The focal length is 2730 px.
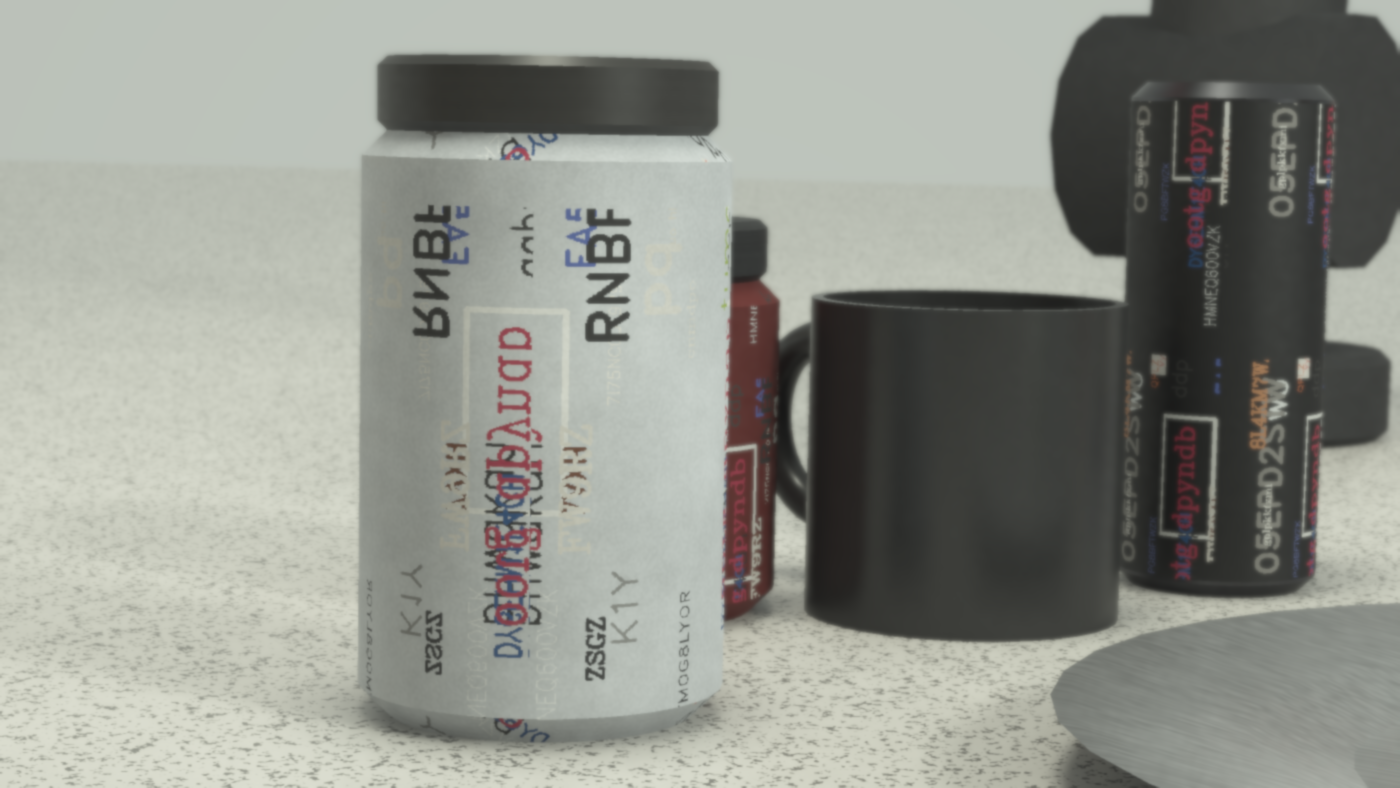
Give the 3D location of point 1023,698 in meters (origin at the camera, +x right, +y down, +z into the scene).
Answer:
(0.069, 0.065, 0.585)

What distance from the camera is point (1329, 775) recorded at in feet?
1.62

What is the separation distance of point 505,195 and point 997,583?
186mm

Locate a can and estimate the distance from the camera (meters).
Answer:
(1225,336), 0.703 meters

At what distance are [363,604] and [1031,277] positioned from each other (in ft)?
5.46

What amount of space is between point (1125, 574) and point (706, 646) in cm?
21.3

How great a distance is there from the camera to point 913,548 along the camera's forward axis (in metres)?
0.65

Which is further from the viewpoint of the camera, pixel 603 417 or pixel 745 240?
pixel 745 240

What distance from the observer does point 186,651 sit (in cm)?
61.8

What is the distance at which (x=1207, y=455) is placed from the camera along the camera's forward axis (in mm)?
707

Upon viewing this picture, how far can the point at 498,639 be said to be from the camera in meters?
0.53

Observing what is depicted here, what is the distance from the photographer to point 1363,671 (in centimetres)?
57.2

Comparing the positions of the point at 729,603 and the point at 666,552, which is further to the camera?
the point at 729,603

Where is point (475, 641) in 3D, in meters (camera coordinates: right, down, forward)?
(-0.043, 0.048, 0.529)

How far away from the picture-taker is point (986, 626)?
647 mm

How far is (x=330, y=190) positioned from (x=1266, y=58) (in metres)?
3.21

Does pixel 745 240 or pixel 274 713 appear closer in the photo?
pixel 274 713

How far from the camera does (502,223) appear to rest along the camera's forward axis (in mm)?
519
